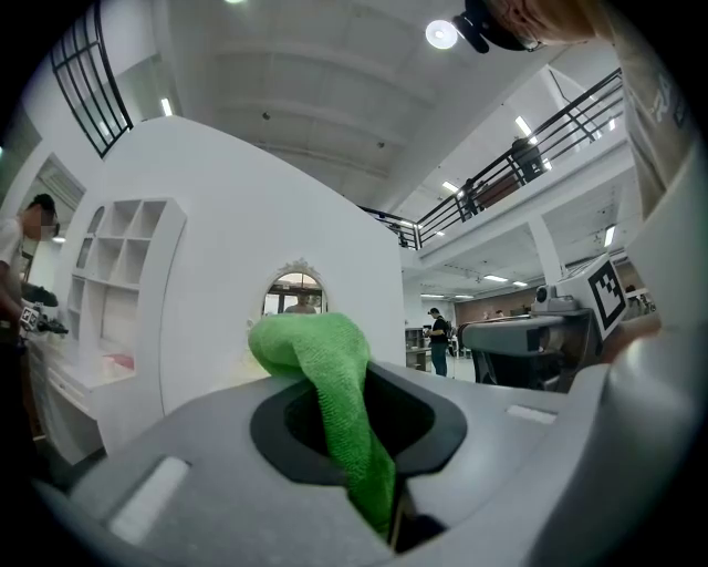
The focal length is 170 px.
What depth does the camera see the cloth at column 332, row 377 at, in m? 0.071m
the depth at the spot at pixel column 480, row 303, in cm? 613.0cm
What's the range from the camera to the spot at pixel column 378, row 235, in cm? 164.2cm
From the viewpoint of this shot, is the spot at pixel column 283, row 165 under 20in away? no
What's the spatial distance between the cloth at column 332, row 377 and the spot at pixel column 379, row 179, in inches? 250.5in
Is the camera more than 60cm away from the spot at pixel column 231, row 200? yes
